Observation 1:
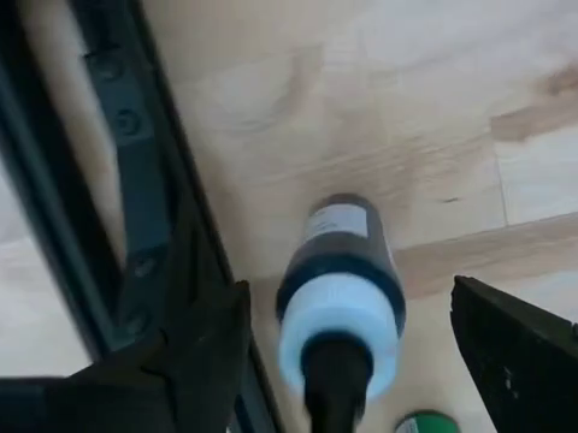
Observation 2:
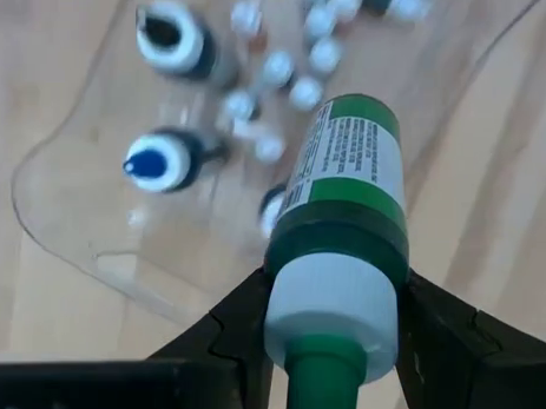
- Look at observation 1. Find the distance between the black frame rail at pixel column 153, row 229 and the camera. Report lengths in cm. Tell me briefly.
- 15.5 centimetres.
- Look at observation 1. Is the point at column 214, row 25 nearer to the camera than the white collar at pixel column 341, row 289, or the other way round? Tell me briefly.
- The nearer one is the white collar at pixel column 341, row 289.
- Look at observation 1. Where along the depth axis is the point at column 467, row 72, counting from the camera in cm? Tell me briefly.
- It's roughly 15.9 centimetres from the lens.
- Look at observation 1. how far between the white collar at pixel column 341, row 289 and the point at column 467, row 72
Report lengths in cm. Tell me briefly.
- Approximately 12.1 centimetres.
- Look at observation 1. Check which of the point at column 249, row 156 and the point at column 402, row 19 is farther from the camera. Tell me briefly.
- The point at column 249, row 156 is more distant.
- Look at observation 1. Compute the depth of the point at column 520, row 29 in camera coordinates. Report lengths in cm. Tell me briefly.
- 15.1 centimetres or so.
